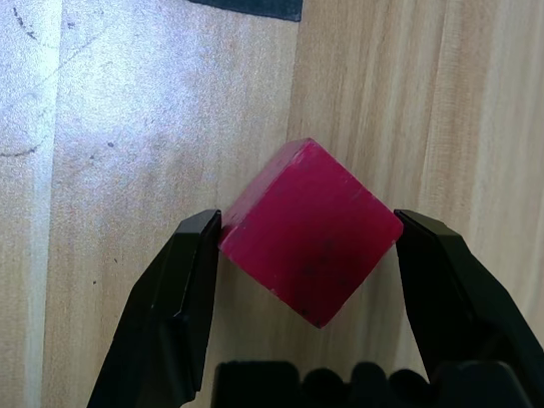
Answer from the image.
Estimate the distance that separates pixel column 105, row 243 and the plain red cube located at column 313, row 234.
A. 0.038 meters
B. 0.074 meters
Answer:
B.
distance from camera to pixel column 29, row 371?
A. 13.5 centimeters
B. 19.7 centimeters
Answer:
A.
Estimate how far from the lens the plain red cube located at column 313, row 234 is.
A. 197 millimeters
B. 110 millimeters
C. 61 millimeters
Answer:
B.
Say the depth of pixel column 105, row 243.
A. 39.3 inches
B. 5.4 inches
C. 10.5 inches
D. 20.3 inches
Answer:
B.
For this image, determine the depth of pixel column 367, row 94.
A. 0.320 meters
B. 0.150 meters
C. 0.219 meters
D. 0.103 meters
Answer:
B.
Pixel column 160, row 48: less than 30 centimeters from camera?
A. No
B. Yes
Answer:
B.
